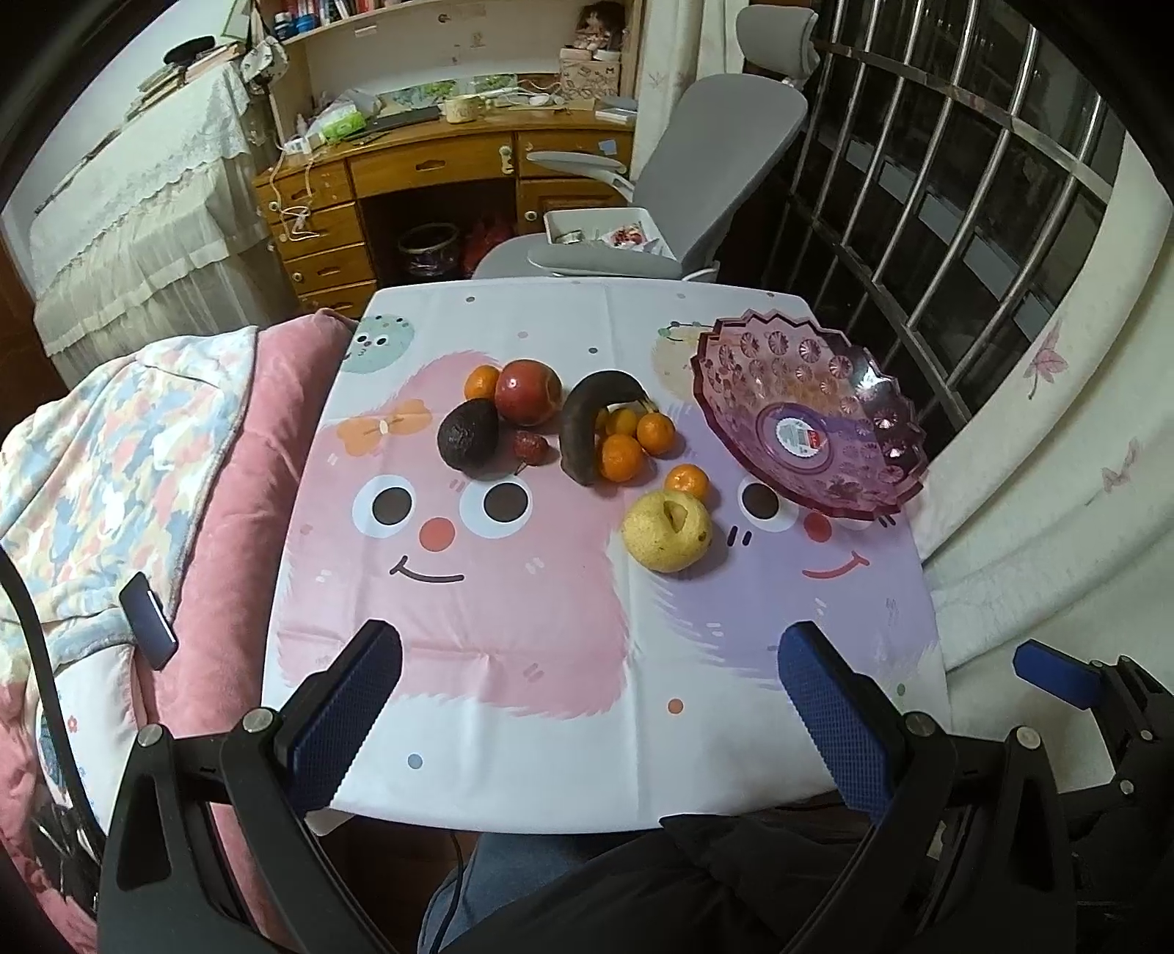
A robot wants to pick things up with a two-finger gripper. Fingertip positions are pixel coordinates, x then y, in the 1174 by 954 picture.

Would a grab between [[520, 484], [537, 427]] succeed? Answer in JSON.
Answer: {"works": true}

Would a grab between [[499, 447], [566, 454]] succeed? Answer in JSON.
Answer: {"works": false, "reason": "blocked"}

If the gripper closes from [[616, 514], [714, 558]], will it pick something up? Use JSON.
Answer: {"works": true}

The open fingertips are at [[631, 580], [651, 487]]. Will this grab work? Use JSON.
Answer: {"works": true}

